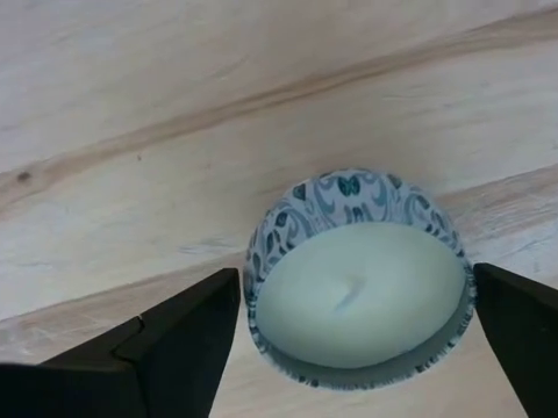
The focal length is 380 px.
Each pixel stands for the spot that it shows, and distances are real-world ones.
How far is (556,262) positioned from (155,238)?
5.70 inches

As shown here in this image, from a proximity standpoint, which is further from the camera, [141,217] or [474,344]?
[474,344]

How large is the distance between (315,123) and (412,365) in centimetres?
7.6

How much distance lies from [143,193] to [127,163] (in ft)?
0.034

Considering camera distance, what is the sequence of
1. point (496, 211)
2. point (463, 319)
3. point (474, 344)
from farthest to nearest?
point (474, 344) > point (496, 211) > point (463, 319)

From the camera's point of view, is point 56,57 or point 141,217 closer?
point 56,57

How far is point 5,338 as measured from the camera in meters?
0.153

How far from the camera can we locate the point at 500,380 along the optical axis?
0.160 m

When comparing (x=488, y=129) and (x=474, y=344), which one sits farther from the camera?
(x=474, y=344)

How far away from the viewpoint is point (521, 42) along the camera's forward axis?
0.317ft

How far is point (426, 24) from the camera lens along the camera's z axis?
96 mm

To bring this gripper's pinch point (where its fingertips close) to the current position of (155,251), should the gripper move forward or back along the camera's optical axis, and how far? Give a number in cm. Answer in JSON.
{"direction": "forward", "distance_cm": 2.5}

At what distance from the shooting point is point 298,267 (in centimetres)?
10.0

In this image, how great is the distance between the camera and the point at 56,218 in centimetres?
12.8

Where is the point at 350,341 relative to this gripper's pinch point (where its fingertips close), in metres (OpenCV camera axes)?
(0.000, 0.020, 0.003)

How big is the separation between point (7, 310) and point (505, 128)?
0.182 m

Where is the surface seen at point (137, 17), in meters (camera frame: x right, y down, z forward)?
(-0.035, -0.048, 0.099)

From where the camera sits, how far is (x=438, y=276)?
0.326ft

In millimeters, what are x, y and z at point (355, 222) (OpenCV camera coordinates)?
(19, 3, 91)

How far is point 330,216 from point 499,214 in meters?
0.068

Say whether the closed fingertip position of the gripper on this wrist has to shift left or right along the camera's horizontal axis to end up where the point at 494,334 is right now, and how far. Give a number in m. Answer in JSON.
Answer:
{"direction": "right", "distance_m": 0.033}

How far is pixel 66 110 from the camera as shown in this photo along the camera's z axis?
11.1 centimetres

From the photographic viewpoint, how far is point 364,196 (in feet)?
0.308

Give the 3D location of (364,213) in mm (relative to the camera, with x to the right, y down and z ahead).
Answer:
(21, 1, 91)

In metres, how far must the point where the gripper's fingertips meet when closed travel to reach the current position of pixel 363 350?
0.023

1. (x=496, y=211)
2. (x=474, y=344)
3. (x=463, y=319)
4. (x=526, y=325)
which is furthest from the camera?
(x=474, y=344)

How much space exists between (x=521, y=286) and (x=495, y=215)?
0.152 feet
